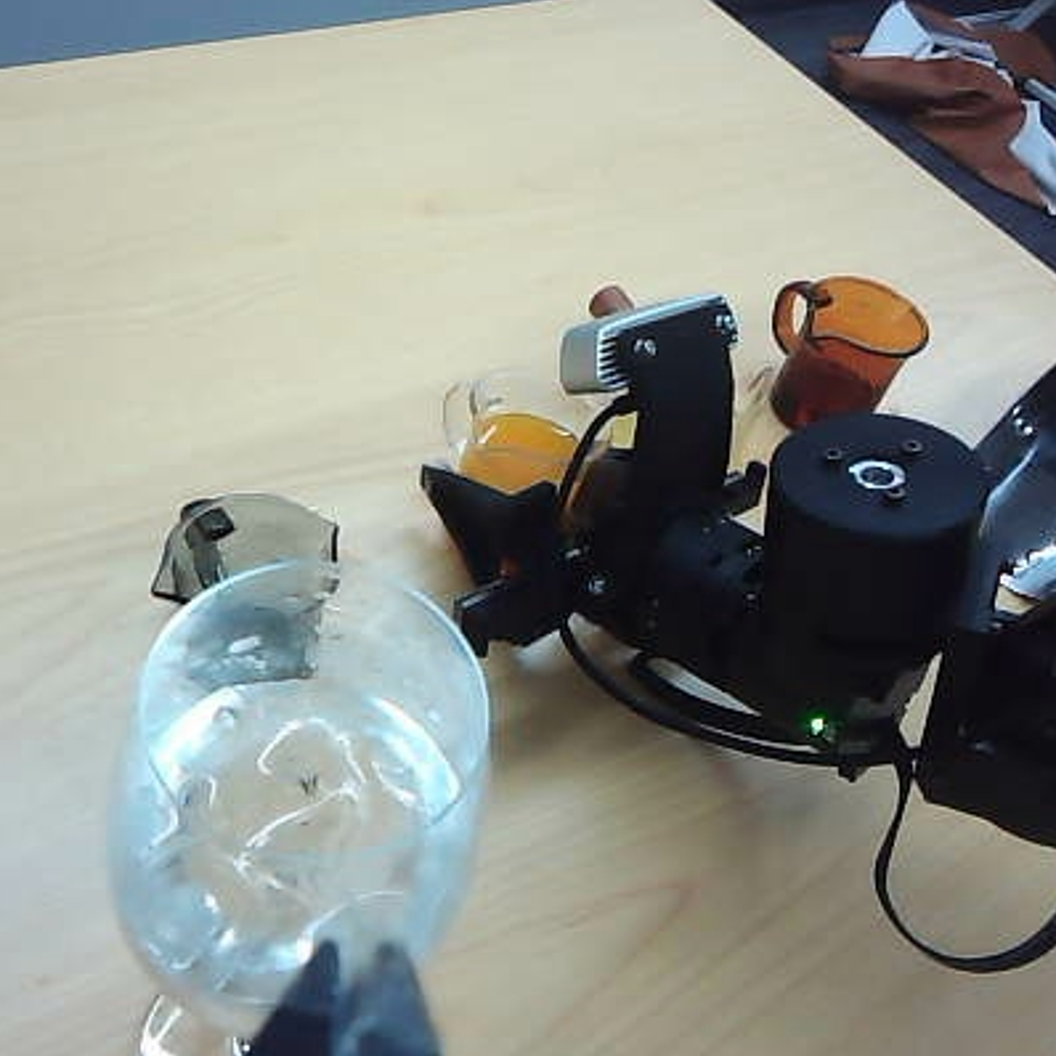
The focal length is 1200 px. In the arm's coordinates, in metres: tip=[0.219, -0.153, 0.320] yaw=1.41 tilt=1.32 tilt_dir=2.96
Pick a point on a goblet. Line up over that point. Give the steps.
Goblet: at (290, 799)
Spot straight below the gripper: below the picture
Offset right in the picture ≈ -0.014 m
Offset up in the picture ≈ 0.087 m
Picture right, in the arm's axes = (cos(yaw), sin(yaw)) = (cos(1.41), sin(1.41)) = (0.160, 0.987)
Picture up, in the arm's axes = (-sin(yaw), cos(yaw)) = (-0.987, 0.160)
Move = offset right · picture right + offset up · picture up = -0.014 · (0.160, 0.987) + 0.087 · (-0.987, 0.160) = (-0.088, 0.000) m
Goal = tip + move = (0.219, -0.153) + (-0.088, 0.000) = (0.131, -0.153) m
Distance to move = √((-0.088)² + 0.000²) = 0.088 m
Lined up before the move (within 0.02 m)? 0.088 ≥ 0.02, so no
